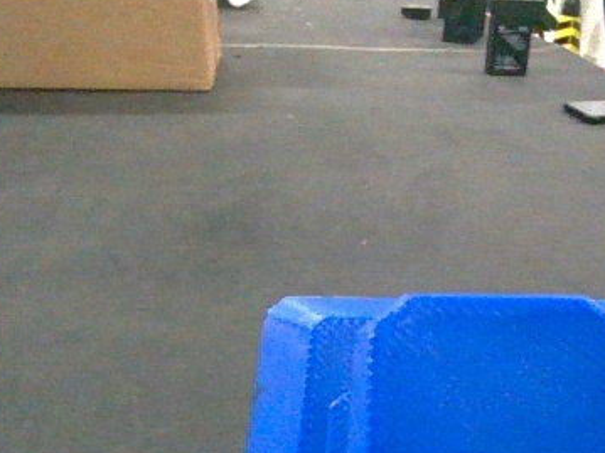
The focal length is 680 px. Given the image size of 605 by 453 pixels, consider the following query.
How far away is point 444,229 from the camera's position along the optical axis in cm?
66.9

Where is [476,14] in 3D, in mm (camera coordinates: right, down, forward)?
(382, -465, 1514)

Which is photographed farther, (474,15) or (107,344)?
(474,15)

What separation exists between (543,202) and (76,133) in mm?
582

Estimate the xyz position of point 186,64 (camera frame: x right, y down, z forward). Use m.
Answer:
(-0.168, -0.239, 1.081)

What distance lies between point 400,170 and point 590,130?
35.3cm

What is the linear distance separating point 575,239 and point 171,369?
409 millimetres

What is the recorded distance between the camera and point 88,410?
43.2cm

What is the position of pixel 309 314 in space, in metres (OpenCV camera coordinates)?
(0.001, 0.009, 0.073)

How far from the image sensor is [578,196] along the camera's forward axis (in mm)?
753

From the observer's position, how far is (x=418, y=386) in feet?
0.215

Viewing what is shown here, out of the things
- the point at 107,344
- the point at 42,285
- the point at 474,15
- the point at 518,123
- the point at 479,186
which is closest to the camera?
the point at 107,344

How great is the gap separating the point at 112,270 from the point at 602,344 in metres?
0.562

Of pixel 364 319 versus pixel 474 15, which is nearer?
pixel 364 319

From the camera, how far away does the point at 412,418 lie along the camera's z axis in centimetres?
6.3

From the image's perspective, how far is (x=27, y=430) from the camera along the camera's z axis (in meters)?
0.417

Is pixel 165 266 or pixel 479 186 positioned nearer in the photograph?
pixel 165 266

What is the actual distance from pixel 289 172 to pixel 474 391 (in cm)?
74.5

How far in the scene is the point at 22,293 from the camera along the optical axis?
0.565m

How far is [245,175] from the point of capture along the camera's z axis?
798 mm

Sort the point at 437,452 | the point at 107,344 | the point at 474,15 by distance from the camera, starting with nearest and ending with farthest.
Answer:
the point at 437,452, the point at 107,344, the point at 474,15

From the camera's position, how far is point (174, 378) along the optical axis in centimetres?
45.8

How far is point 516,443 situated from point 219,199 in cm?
68.4
